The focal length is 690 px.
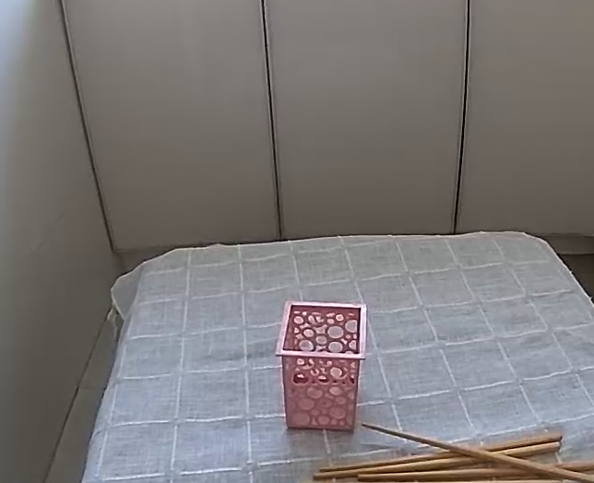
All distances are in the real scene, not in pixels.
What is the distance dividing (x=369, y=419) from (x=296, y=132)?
0.73 m

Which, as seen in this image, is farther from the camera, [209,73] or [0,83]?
[209,73]

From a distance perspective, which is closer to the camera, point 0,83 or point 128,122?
point 0,83

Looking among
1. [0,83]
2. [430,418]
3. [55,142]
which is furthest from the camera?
[55,142]

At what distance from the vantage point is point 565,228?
125.3cm

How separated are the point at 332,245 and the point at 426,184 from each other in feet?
1.60

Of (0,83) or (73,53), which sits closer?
(0,83)

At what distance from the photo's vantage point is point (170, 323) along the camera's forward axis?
2.167 feet

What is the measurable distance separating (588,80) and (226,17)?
2.460ft

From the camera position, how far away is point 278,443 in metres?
0.50

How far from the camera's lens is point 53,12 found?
3.124 ft

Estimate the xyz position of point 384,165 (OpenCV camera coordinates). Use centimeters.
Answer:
(18.0, -16.0, 117.4)

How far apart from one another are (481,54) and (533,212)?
1.280ft

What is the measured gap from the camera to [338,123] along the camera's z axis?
113.0cm

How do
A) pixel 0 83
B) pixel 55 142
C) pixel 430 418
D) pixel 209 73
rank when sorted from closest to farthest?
pixel 430 418 < pixel 0 83 < pixel 55 142 < pixel 209 73

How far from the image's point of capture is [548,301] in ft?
2.19

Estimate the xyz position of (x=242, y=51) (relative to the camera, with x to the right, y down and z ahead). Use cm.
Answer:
(-10.1, -36.8, 105.2)

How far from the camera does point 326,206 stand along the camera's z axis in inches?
47.96

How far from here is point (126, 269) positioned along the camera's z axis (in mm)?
1283

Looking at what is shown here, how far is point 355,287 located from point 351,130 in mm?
514

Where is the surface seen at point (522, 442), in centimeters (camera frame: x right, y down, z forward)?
(21.2, 18.0, 47.7)

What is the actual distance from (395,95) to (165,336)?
2.310 ft

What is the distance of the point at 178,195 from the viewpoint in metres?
1.20
